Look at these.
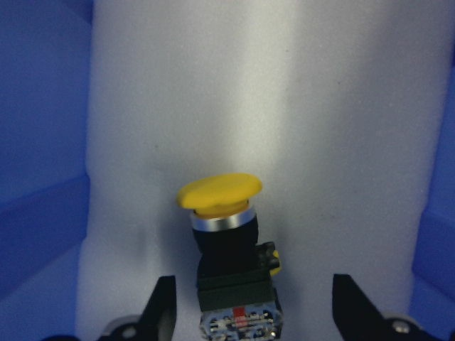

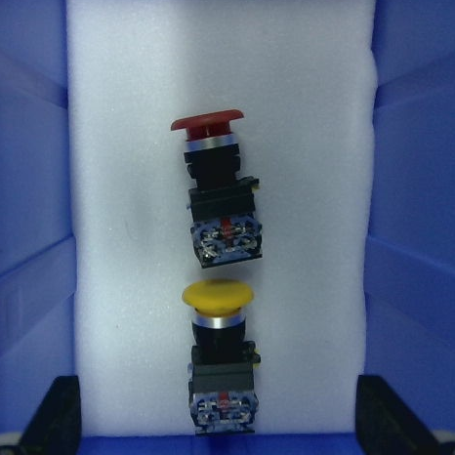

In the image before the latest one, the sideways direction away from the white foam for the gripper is left.
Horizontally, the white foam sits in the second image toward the left.
